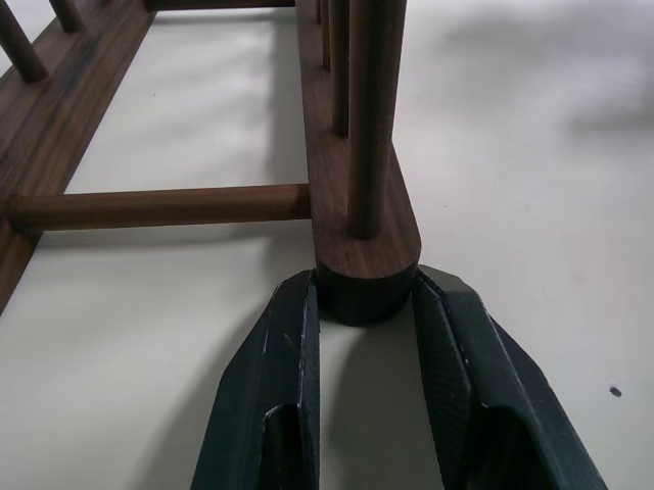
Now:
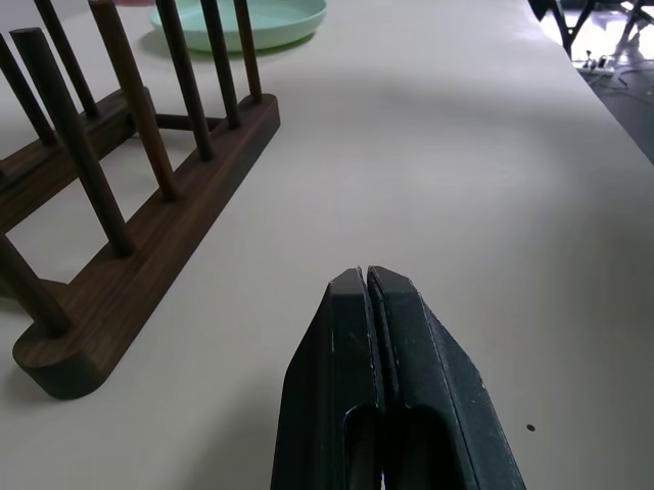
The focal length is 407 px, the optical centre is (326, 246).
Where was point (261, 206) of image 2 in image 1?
hidden
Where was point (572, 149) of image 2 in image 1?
out of view
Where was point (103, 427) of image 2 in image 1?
[92, 282]
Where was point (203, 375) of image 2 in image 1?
[212, 249]
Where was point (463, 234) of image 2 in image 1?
[564, 146]
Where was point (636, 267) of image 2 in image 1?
out of view
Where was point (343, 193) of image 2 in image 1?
[420, 77]
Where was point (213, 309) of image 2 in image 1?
[238, 180]
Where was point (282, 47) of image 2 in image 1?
out of view
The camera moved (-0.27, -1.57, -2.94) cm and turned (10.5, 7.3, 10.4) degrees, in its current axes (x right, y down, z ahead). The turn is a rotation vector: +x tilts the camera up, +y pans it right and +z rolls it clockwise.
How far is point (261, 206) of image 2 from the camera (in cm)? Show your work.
Same point in image 1: hidden, so can't triangulate
Depth ≈ 21.1 cm
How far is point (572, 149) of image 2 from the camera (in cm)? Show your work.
Same point in image 1: out of view, so can't triangulate
Depth ≈ 24.1 cm
